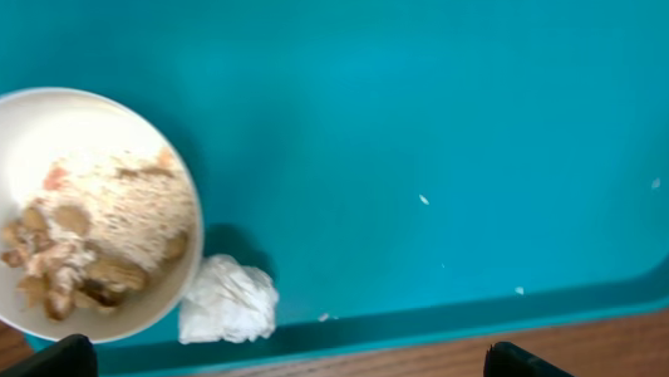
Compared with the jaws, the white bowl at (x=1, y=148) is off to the left.
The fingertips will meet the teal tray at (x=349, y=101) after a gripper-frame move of 32 mm right, 30 mm up and 157 mm forward.
